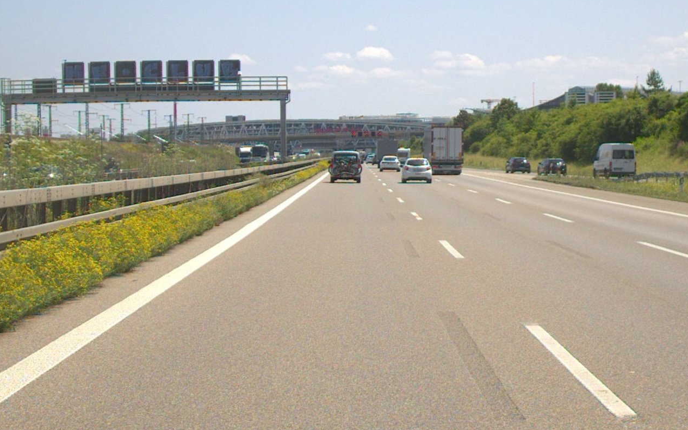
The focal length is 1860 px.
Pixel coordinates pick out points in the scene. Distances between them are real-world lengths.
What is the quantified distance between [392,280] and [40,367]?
390 inches

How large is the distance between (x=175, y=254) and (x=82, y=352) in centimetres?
1386

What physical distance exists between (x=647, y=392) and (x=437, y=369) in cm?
176

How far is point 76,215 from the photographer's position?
24199 millimetres

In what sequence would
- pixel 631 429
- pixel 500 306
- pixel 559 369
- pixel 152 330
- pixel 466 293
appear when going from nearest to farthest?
pixel 631 429, pixel 559 369, pixel 152 330, pixel 500 306, pixel 466 293

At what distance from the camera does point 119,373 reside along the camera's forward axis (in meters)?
13.1

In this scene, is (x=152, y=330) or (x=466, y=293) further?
(x=466, y=293)

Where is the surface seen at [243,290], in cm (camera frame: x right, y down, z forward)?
(-112, 84, 2093)

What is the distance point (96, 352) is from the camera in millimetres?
14405

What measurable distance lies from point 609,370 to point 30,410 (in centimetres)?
451

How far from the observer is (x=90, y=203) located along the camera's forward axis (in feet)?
88.9

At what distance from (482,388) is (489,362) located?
1503 mm

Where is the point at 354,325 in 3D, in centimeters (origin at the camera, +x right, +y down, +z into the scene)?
(9, 99, 1682)

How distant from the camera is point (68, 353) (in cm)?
1432

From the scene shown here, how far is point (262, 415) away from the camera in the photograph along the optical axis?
35.9 feet

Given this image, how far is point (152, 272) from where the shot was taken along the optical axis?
2392 centimetres

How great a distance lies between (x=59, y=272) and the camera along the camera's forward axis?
18411 millimetres

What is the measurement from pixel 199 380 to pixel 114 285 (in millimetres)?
8524

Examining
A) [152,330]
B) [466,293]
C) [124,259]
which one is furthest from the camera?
[124,259]

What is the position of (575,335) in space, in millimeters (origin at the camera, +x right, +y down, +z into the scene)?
(1985, 1022, 15944)

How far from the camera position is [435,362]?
45.2 ft

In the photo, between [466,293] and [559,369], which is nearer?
[559,369]

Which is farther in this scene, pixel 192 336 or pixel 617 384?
pixel 192 336
